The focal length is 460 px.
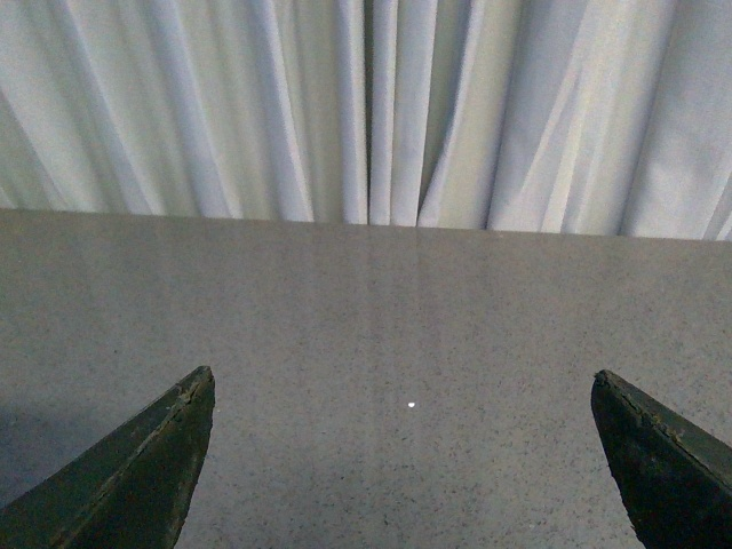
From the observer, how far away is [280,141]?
642 mm

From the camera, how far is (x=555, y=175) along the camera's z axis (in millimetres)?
583

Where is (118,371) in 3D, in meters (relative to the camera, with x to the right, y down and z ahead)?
(-0.239, 0.088, 0.436)

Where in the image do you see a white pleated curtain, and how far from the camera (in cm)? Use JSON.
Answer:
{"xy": [366, 103], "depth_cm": 60.1}

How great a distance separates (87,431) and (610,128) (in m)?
0.65

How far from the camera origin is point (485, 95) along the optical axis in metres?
0.57

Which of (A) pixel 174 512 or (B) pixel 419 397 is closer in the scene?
(A) pixel 174 512

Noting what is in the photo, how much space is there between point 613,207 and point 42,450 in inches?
27.64

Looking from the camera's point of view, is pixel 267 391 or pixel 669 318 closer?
pixel 267 391

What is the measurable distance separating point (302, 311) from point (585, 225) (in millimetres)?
422

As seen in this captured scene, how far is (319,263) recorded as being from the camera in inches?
23.69

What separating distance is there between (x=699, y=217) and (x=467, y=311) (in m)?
0.35

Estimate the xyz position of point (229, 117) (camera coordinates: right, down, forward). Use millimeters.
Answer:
(-201, -239, 665)

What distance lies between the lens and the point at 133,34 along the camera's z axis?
24.13 inches

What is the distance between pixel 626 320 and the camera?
479 millimetres

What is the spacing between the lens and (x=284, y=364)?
0.44 m

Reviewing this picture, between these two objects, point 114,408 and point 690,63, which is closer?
point 114,408

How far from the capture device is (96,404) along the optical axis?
400mm
